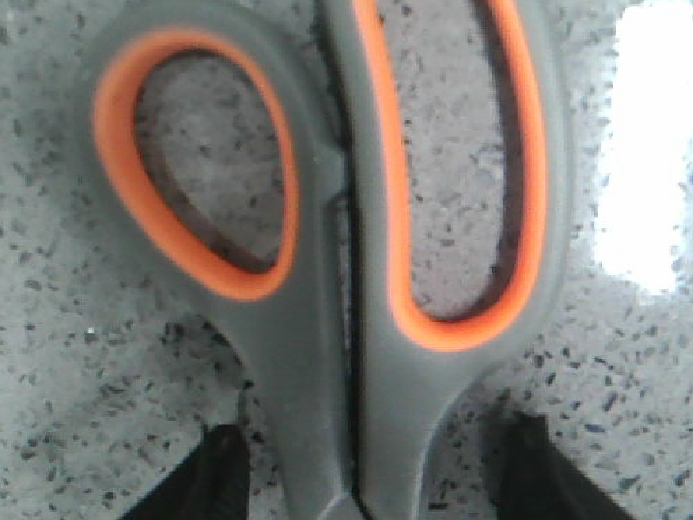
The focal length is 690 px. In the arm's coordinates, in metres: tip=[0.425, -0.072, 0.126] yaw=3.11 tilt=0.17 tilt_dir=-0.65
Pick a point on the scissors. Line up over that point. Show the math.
Scissors: pixel (355, 494)
Where the gripper would land: (378, 471)
Offset right in the picture ~ -0.005 m
Offset up in the picture ~ -0.006 m
Picture right, in the arm's axes = (cos(yaw), sin(yaw)) = (cos(3.11), sin(3.11)) = (-1.000, 0.032)
Picture up, in the arm's axes = (-sin(yaw), cos(yaw)) = (-0.032, -1.000)
Move = offset right * picture right + offset up * picture up = -0.005 * (-1.000, 0.032) + (-0.006) * (-0.032, -1.000) = (0.005, 0.006) m
New position = tip + move = (0.425, -0.072) + (0.005, 0.006) = (0.430, -0.066) m
Distance to move = sqrt(0.005**2 + 0.006**2) = 0.008 m
Already lined up (within 0.02 m)? 0.008 < 0.02, so yes
